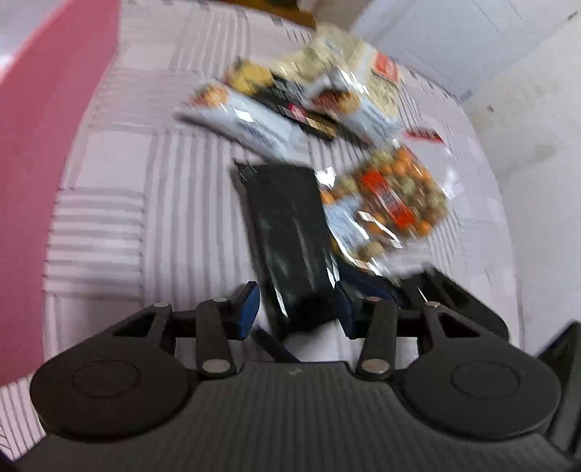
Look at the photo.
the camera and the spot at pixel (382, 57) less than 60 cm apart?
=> yes
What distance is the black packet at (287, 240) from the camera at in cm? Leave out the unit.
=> 16.7
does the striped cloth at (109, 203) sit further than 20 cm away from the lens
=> no
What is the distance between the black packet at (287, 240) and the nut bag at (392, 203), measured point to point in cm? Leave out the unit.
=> 10.3
